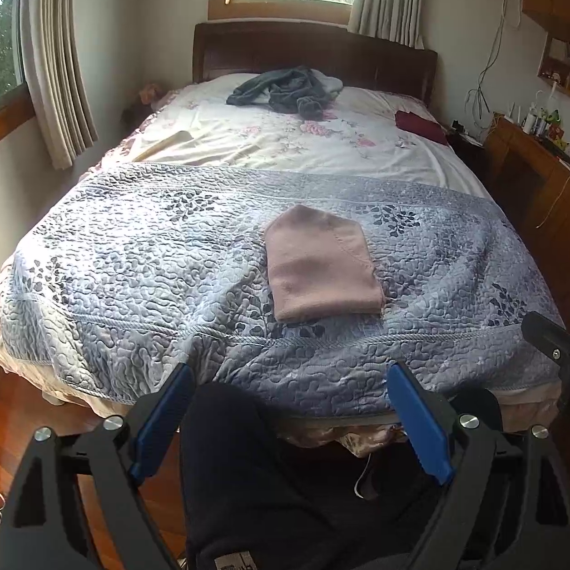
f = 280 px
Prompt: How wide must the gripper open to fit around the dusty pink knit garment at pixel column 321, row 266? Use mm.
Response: 224 mm

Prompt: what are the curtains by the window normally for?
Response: They're for blocking light and giving privacy.

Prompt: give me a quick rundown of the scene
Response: It's a bedroom with a large bed that has a dark wooden headboard, floral bedding and a grey-blue quilted cover across the foot. A folded pink knit item lies on the cover, and dark clothing is heaped near the pillows. Curtains hang by the windows, and a wooden dresser with bottles on it stands on the right.

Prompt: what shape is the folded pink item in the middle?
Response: It's roughly a rectangle with a pointed top, a bit like a house outline.

